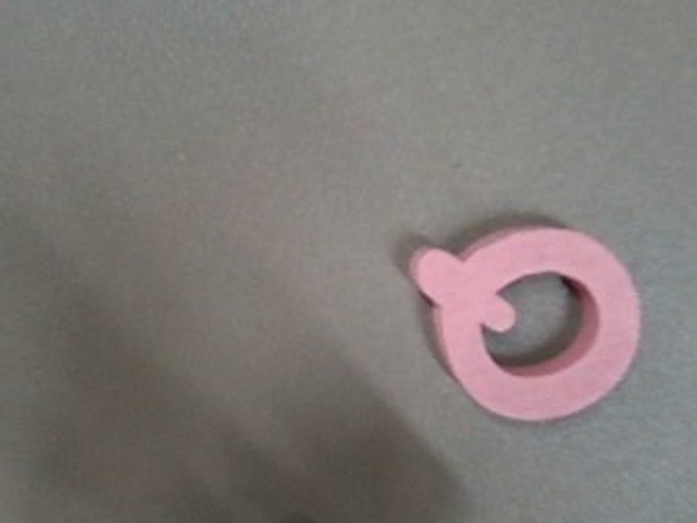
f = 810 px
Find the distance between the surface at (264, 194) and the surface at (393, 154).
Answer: 0.9 inches.
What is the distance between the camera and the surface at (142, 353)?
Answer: 5.6 inches.
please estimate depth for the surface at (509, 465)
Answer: 5.8 inches.
